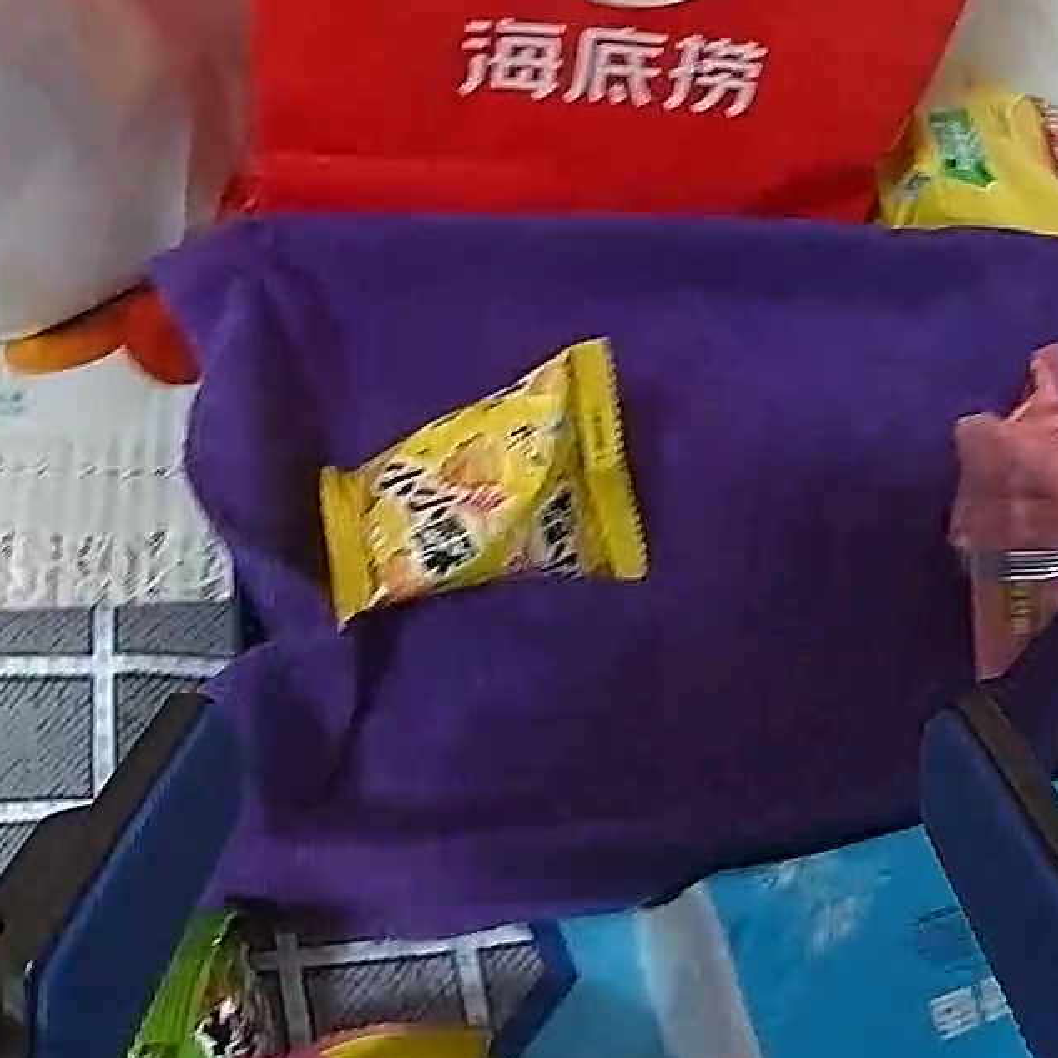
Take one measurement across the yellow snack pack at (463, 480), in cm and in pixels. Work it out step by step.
Physical size ~ 8.5 cm
Edge pixels: (321, 502), (625, 457)
Apparent size = sqrt((625 - 321)**2 + (502 - 457)**2) = 307 px
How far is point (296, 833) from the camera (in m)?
0.202
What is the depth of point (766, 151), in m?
0.340
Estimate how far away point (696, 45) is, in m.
0.306
